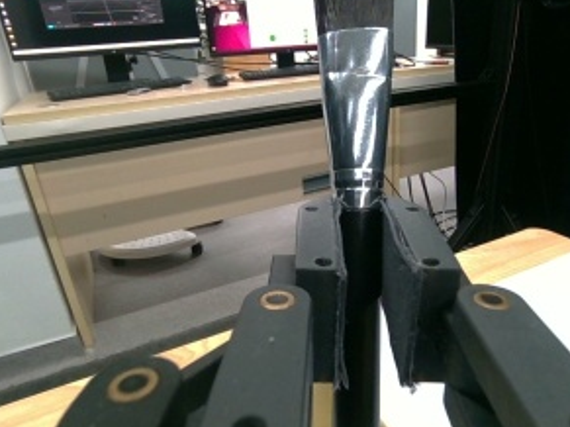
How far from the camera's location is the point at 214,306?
5.039ft

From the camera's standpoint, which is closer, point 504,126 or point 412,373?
point 412,373

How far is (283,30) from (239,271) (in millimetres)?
948

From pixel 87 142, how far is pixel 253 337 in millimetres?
977

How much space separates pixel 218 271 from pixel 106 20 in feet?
3.23

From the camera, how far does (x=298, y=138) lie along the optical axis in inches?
55.74

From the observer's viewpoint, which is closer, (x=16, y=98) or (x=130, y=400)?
(x=130, y=400)

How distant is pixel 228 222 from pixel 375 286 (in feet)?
6.97

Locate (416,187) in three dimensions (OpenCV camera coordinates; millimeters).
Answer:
(577, -116, 1827)

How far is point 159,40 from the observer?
1.51 meters

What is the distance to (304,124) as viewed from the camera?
1.41 metres

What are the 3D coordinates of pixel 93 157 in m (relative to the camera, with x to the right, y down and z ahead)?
(-0.532, -0.156, 1.220)

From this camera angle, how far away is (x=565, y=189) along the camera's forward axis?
140.5 cm

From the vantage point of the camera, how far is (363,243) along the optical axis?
0.10 meters

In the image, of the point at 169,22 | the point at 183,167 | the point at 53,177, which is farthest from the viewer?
the point at 169,22

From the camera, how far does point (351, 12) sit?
3.63 inches

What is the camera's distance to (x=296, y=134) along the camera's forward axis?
1.41m
